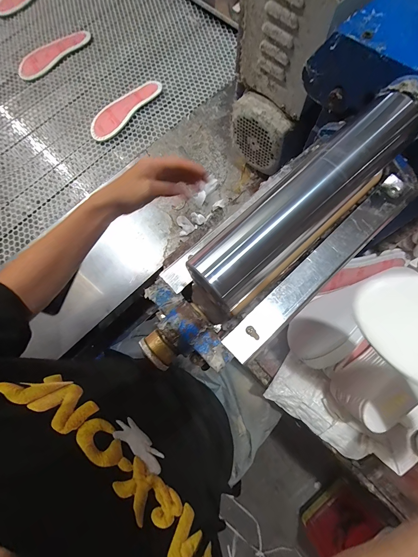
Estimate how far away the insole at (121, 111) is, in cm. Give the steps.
Edge pixels: (93, 139), (155, 81)
True size ~ 22.5 cm
Apparent size = sqrt((155 - 93)**2 + (139 - 81)**2) = 85 px
Focal length ~ 270 px
Distance from the camera = focal length * true size / apparent size = 270 * 22.5 / 85 = 71.5 cm
